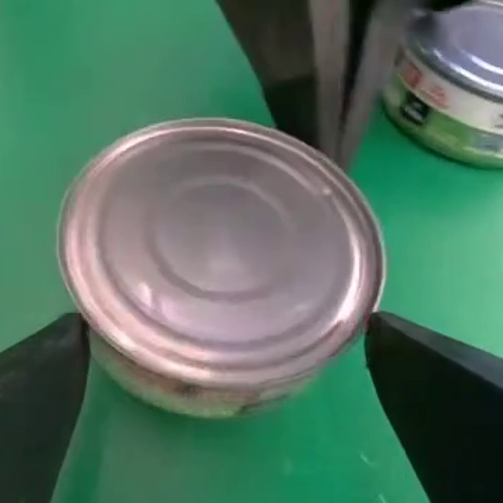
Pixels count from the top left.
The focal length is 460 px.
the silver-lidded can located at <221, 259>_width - 8.0 cm.
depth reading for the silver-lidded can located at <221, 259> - 11.4 cm.
